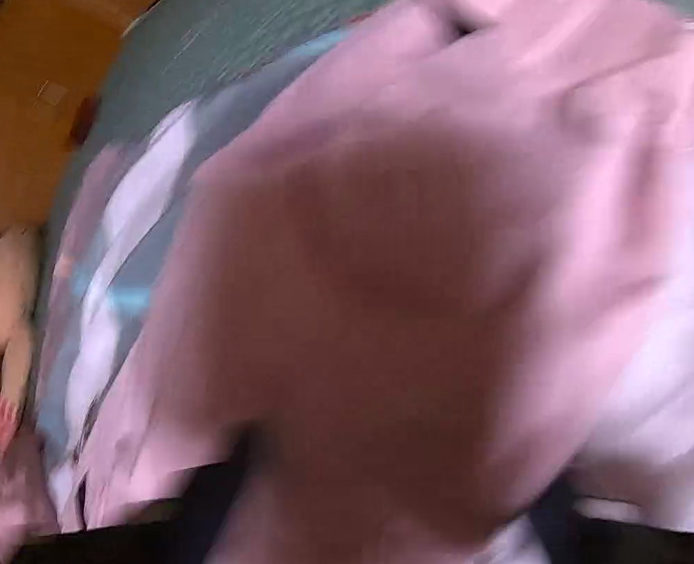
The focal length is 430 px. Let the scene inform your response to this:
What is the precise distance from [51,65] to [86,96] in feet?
0.54

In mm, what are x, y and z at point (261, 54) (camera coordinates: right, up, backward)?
(-75, 196, -327)

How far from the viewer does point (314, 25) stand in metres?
0.28

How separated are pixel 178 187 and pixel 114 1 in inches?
40.04

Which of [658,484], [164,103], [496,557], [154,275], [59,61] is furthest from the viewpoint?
[59,61]

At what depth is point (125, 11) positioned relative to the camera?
0.91 m

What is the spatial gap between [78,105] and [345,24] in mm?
1166

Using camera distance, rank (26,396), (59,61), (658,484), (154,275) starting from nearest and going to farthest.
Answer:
(658,484), (154,275), (26,396), (59,61)

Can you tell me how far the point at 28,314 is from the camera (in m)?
0.73

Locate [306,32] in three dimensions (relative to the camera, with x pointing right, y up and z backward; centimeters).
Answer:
(-3.3, 18.6, -28.1)

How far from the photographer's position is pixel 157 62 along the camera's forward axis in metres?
0.68

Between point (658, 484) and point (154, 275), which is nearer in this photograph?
point (658, 484)

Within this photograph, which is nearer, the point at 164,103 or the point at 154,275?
the point at 154,275

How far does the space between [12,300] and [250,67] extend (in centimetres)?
76.9

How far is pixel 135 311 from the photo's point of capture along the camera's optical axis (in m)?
0.32

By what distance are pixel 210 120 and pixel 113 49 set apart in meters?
1.12

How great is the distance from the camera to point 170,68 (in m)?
0.58

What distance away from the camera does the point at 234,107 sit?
29.6 cm

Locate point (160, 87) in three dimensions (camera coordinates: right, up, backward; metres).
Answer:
(-0.287, 0.301, -0.567)

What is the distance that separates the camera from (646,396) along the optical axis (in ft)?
0.28

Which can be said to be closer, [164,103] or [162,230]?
[162,230]

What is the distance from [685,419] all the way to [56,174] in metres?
1.36

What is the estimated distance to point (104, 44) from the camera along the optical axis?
3.344ft
